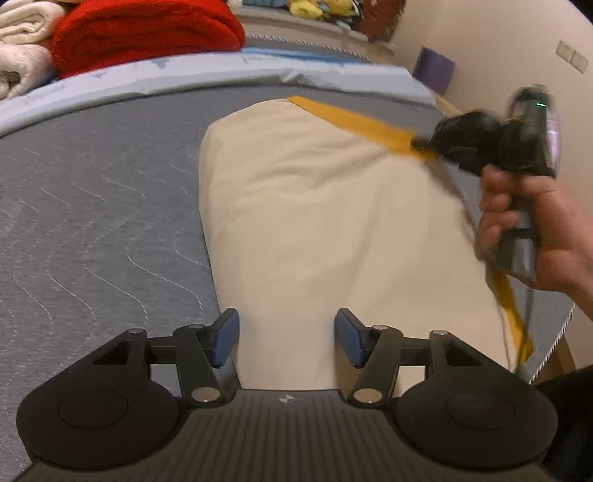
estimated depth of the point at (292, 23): 103 centimetres.
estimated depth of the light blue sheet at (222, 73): 59 centimetres.
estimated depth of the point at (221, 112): 49 centimetres.
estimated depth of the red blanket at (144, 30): 49 centimetres.
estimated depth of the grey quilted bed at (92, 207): 29 centimetres.
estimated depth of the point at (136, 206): 31 centimetres.
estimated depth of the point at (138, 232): 28 centimetres.
